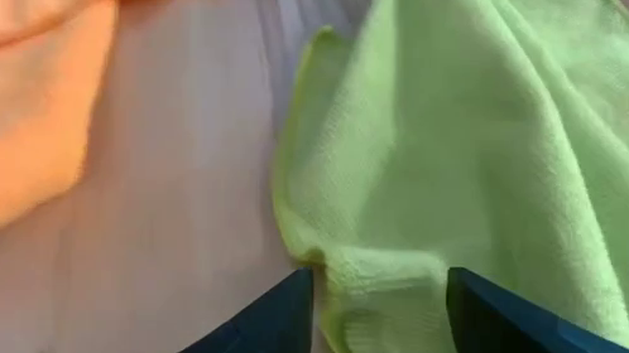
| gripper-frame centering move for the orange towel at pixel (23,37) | 6.1 in left, then 2.6 in up |
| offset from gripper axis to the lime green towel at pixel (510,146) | 1.7 in right, then 1.2 in up |
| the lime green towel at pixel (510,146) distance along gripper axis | 1.3 in |
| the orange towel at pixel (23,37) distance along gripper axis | 4.0 in |
